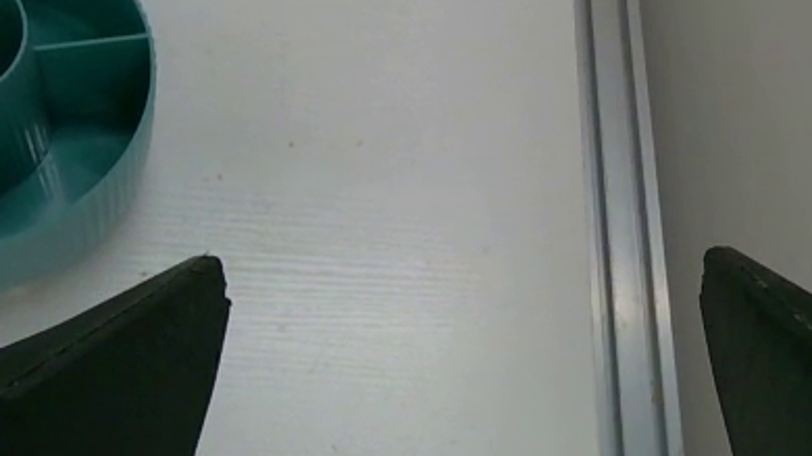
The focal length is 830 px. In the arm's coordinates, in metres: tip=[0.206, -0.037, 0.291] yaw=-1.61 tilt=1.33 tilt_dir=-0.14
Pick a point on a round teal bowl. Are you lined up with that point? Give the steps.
Round teal bowl: pixel (21, 146)
Going straight down, the gripper lands at: (263, 436)
Offset right in the image ≈ -0.114 m
Offset up in the image ≈ 0.099 m
Image right, in the arm's axes = (cos(yaw), sin(yaw)) = (cos(-1.61), sin(-1.61)) = (-0.039, -0.999)
Image up, in the arm's axes = (-sin(yaw), cos(yaw)) = (0.999, -0.039)
Move = offset right · image right + offset up · image up = -0.114 · (-0.039, -0.999) + 0.099 · (0.999, -0.039) = (0.103, 0.110) m
Goal = tip + move = (0.206, -0.037) + (0.103, 0.110) = (0.309, 0.073) m
Length of the move = √(0.103² + 0.110²) = 0.151 m
Lined up (within 0.02 m)? 0.151 ≥ 0.02, so no
